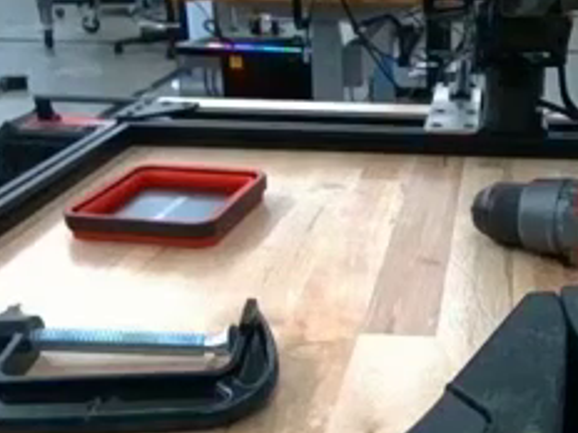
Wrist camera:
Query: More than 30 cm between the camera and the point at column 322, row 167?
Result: yep
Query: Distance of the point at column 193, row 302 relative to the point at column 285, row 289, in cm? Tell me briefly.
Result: 5.5 cm or so.
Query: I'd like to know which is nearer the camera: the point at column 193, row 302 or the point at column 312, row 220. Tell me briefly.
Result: Closer: the point at column 193, row 302
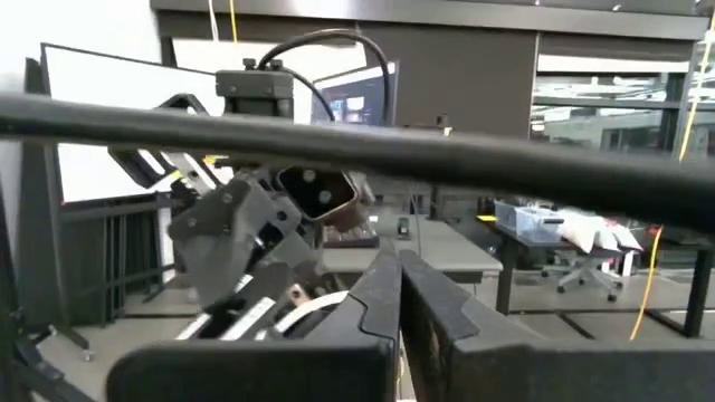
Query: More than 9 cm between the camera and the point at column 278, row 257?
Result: yep
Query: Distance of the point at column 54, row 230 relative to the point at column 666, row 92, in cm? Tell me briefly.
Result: 492.1 cm or so.
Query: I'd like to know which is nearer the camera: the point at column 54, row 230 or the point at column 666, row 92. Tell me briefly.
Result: Closer: the point at column 54, row 230
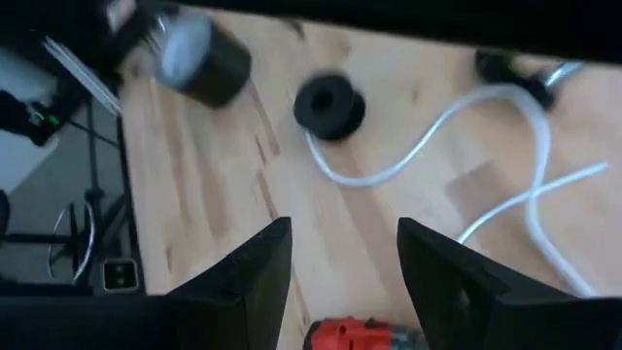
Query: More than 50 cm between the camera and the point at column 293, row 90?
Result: nope
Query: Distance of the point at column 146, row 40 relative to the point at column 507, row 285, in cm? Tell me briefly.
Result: 68.6 cm or so.
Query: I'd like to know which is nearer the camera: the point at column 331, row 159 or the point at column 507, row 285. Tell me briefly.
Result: Closer: the point at column 507, row 285
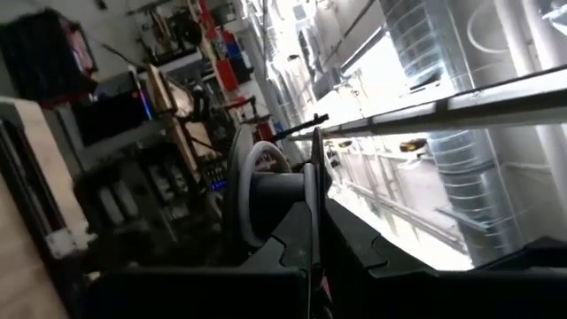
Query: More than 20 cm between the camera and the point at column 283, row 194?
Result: nope
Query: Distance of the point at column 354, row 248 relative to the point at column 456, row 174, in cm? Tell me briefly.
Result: 286.9 cm or so.
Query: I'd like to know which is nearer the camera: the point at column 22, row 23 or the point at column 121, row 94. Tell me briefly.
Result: Closer: the point at column 22, row 23
